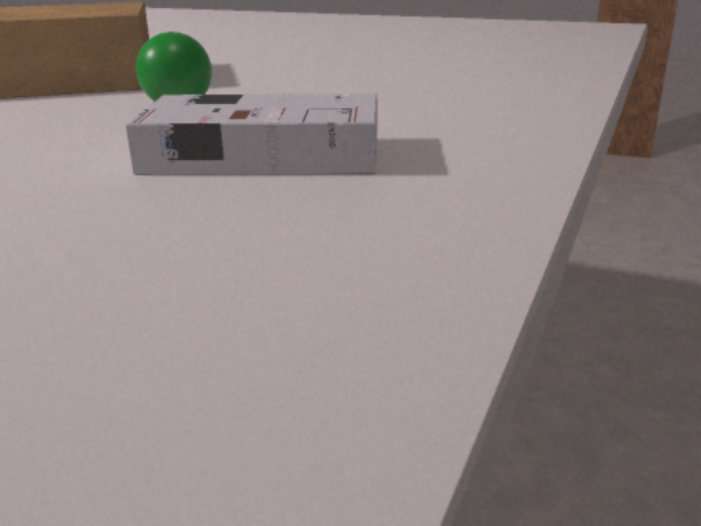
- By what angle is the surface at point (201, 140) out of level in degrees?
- 90 deg
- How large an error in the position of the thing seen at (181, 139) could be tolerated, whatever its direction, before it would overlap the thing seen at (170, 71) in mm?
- 64 mm
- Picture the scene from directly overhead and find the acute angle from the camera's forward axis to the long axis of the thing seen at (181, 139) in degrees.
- 87 deg
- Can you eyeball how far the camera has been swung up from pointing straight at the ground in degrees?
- 64 deg
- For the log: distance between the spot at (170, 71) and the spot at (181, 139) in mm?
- 143 mm
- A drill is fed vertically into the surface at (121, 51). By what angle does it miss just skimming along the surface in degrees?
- 0 deg
